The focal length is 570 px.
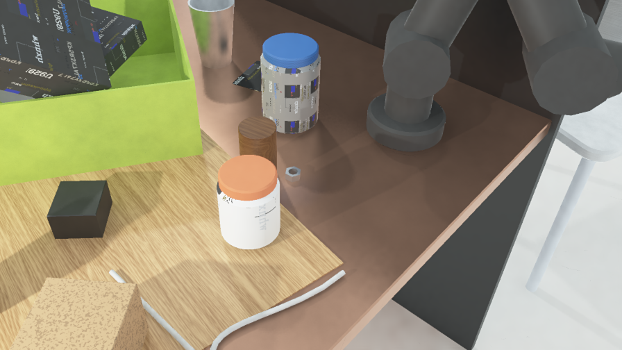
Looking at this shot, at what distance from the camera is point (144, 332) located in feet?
1.89

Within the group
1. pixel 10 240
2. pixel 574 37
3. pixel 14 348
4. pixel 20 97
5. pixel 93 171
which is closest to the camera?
pixel 14 348

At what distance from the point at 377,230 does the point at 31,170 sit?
454mm

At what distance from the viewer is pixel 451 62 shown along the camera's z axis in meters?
0.97

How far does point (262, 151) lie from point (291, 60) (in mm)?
137

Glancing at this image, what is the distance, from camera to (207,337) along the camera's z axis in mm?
584

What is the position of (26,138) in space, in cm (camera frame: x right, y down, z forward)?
(-35.5, -4.5, 71.1)

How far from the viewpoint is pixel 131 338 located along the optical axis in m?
0.54

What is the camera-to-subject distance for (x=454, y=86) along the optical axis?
968 mm

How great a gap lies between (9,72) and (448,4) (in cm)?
51.6

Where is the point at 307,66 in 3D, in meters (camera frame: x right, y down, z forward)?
(-0.005, -0.149, 0.785)

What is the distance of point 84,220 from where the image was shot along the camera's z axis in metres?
0.66

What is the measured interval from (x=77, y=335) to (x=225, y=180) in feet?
0.71

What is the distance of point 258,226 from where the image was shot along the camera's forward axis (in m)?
0.65

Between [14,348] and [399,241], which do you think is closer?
[14,348]

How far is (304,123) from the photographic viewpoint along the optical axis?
2.755 ft

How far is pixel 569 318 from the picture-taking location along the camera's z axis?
1.40m

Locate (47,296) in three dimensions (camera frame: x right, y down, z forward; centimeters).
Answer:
(-24.3, 11.2, 52.7)

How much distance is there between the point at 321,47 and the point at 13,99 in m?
0.52

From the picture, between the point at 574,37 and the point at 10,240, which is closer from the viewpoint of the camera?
the point at 574,37

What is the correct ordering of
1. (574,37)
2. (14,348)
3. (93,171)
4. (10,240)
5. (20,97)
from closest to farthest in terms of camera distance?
(14,348) → (574,37) → (10,240) → (93,171) → (20,97)

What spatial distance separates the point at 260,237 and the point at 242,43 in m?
0.51

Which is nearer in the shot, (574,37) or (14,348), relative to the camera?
(14,348)
